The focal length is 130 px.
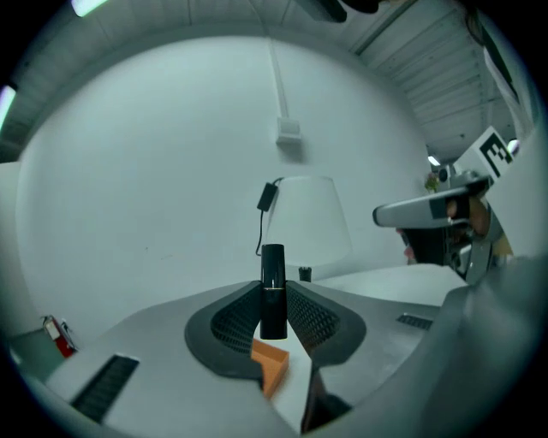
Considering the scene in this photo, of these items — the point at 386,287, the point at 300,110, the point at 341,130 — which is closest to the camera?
the point at 386,287

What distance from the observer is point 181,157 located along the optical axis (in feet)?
1.155

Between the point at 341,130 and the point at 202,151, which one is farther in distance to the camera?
the point at 341,130

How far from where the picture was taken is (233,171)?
15.66 inches

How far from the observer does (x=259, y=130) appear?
41.3 cm

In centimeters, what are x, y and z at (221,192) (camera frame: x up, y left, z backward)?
(8.5, 17.0, -39.1)

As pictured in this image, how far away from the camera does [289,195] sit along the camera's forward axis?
10.01 inches

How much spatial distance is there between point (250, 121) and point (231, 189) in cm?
26.6

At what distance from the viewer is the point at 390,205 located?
114 millimetres

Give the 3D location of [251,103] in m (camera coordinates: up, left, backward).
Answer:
(0.455, 0.091, -0.400)

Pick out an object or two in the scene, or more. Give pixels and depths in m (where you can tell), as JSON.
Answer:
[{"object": "orange box", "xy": [272, 367]}, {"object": "black lipstick", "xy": [272, 264], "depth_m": 0.111}]

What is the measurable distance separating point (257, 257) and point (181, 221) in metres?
0.276

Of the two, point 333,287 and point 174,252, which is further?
point 333,287

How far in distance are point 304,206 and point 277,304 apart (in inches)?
7.08

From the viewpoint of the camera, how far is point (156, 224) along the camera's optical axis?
1.106 feet

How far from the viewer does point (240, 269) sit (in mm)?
414

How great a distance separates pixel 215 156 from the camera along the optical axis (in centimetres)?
38.1

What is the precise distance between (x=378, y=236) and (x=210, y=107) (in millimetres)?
986
